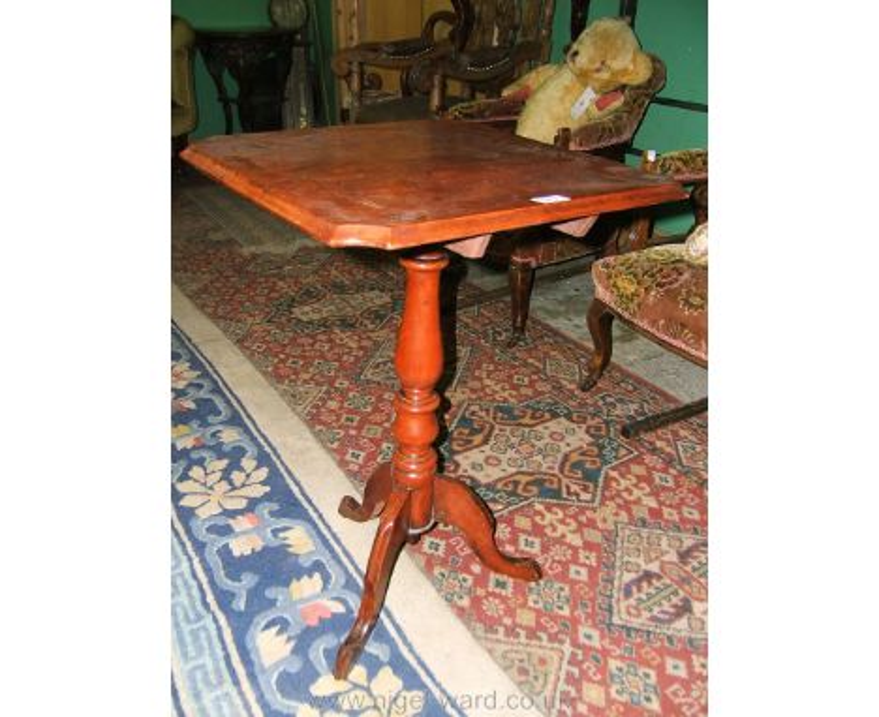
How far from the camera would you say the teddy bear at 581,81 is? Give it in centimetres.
Its depth is about 314.5 centimetres.
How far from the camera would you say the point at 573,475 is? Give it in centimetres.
Its depth is about 236.1 centimetres.
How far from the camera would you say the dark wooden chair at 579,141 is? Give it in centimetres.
Its depth is about 289.0 centimetres.
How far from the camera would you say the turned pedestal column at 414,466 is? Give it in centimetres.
Its depth is about 200.8 centimetres.
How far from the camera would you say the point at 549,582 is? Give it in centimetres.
Its depth is about 209.1 centimetres.
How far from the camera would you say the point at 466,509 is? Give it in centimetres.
Its depth is about 206.0 centimetres.
